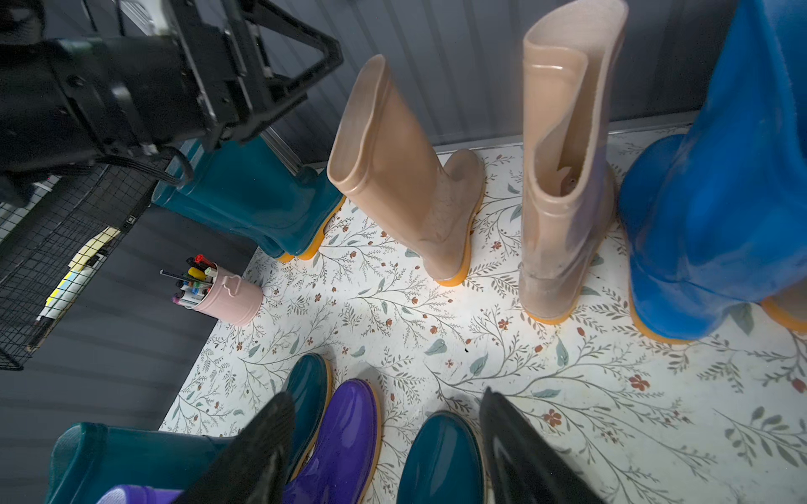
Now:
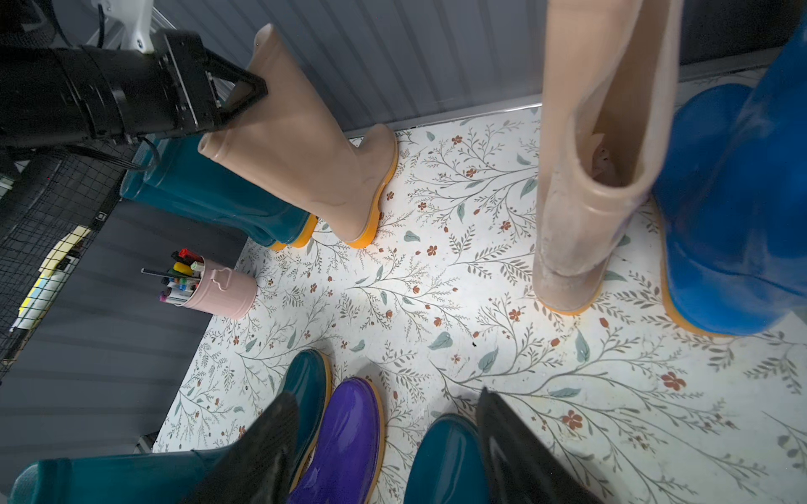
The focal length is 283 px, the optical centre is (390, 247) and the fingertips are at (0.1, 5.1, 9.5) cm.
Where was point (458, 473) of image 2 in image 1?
[449, 468]
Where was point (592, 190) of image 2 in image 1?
[544, 199]
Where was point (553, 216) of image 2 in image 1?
[528, 229]
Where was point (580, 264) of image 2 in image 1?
[549, 265]
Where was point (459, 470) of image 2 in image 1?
[450, 465]
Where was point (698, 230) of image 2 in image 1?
[650, 249]
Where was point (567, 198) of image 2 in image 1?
[534, 211]
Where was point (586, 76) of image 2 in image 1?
[549, 120]
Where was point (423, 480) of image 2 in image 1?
[416, 476]
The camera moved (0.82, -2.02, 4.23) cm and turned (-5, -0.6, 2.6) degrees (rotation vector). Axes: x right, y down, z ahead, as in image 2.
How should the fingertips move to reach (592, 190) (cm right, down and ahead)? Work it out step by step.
Match in image 1: (544, 199)
Lens distortion: small
With the camera's turn undone = (544, 199) rotated by (5, 0.6, -2.6) degrees = (548, 166)
Disparity in x = 548 - 592 = -44 px
Pixels from centre = 548 - 390 = 158 px
Depth = (focal length * move right - pixels from centre * move ahead) / disparity = (283 * 0.82 - 158 * 4.23) / (-44) = (232.06 - 668.34) / (-44) = -436.28 / (-44) = 9.9 cm
Right of the camera = (x - centre x) * depth / focal length = (592 - 390) * 9.9 / 283 = 7.1 cm
Down from the camera = (y - centre y) * depth / focal length = (190 - 247) * 9.9 / 283 = -2.0 cm
Offset = (right, down, depth) - fingertips = (7.1, -2.0, 9.9) - (0.1, 5.1, 9.5) = (7.0, -7.1, 0.4) cm
Between the fingers? no
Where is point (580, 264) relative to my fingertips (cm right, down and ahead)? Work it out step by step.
Match in image 1: (549, 265)
Lens distortion: small
With the camera's turn undone = (549, 265) rotated by (5, 0.6, -2.6) degrees = (553, 233)
Disparity in y = 233 - 264 = -31 px
Pixels from centre = 233 - 247 = -14 px
Depth = (focal length * move down - pixels from centre * move ahead) / disparity = (283 * (-2.02) - (-14) * 4.23) / (-31) = (-571.66 - (-59.22)) / (-31) = -512.44 / (-31) = 16.5 cm
Right of the camera = (x - centre x) * depth / focal length = (580 - 390) * 16.5 / 283 = 11.1 cm
Down from the camera = (y - centre y) * depth / focal length = (264 - 247) * 16.5 / 283 = 1.0 cm
Offset = (right, down, depth) - fingertips = (11.1, 1.0, 16.5) - (0.1, 5.1, 9.5) = (11.0, -4.1, 7.0) cm
Between the fingers? no
